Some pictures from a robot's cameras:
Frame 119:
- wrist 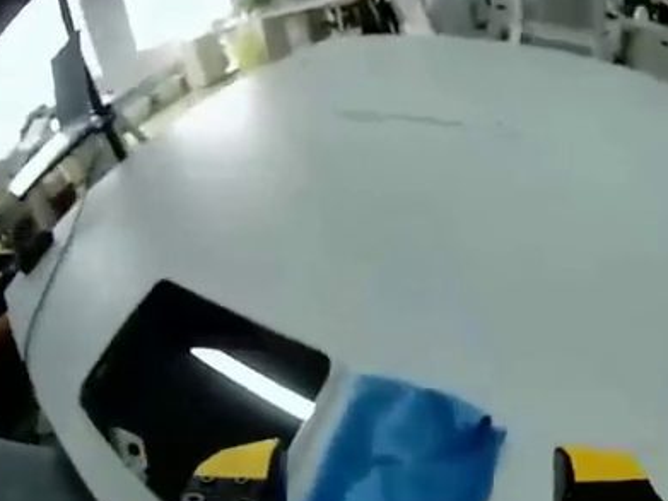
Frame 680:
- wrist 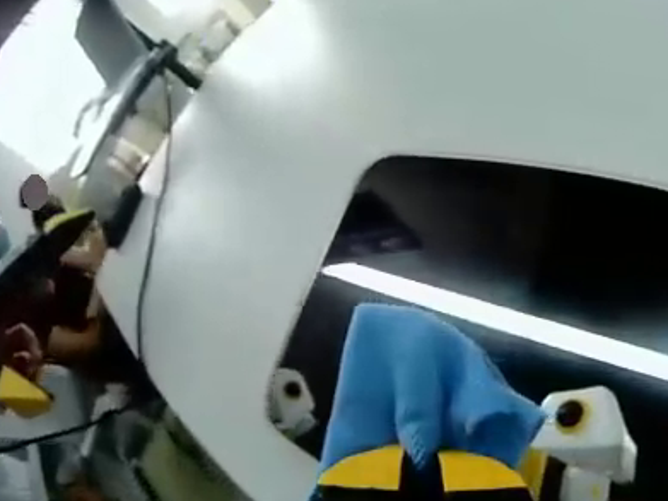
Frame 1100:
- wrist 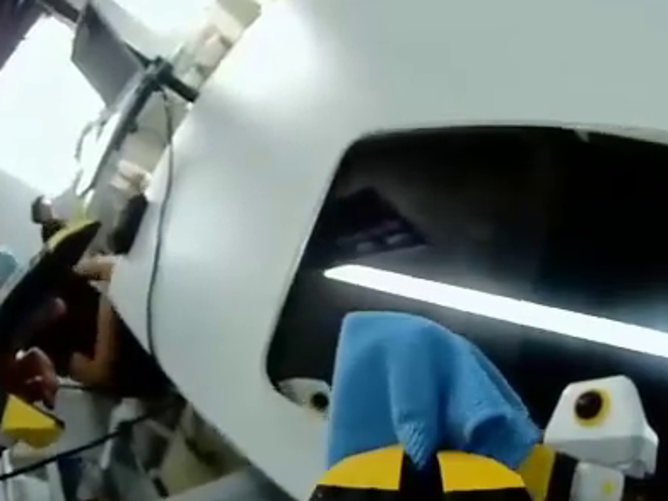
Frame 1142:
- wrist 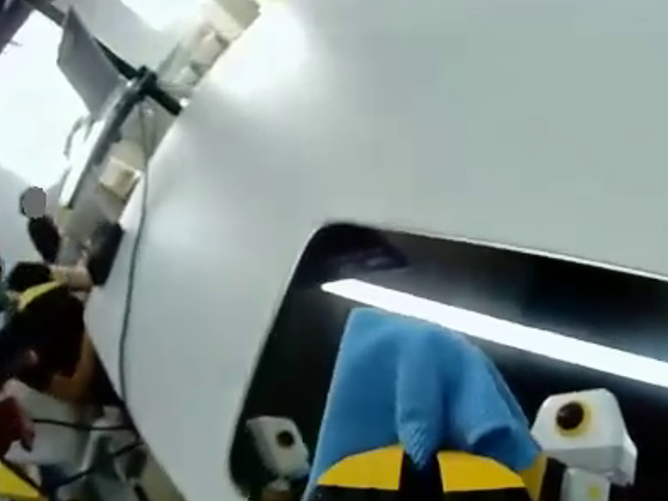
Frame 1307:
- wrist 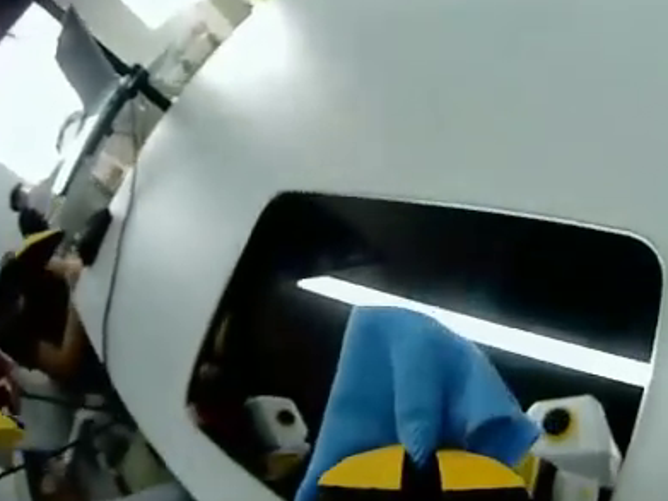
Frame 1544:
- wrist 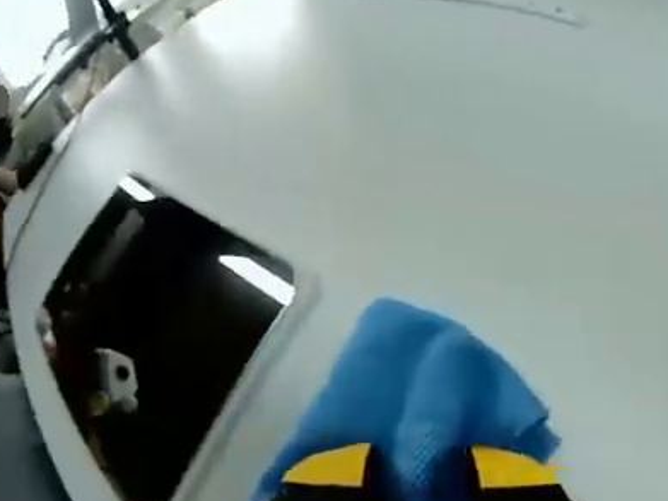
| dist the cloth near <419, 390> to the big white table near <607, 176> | 16.1 centimeters |
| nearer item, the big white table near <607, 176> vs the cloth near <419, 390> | the cloth |
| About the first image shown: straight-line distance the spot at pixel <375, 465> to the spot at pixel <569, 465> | 12.3 centimeters |
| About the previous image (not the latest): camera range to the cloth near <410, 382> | 10.8 centimeters |
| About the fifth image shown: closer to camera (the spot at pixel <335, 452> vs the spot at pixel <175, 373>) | the spot at pixel <335, 452> |
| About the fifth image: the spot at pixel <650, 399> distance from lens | 8.2 centimeters |
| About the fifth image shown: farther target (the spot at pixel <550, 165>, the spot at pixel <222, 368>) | the spot at pixel <222, 368> |
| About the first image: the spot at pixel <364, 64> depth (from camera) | 76.8 centimeters |
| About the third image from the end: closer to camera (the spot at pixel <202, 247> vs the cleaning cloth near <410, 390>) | the cleaning cloth near <410, 390> |
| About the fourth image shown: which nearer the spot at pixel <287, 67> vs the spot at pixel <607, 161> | the spot at pixel <607, 161> |
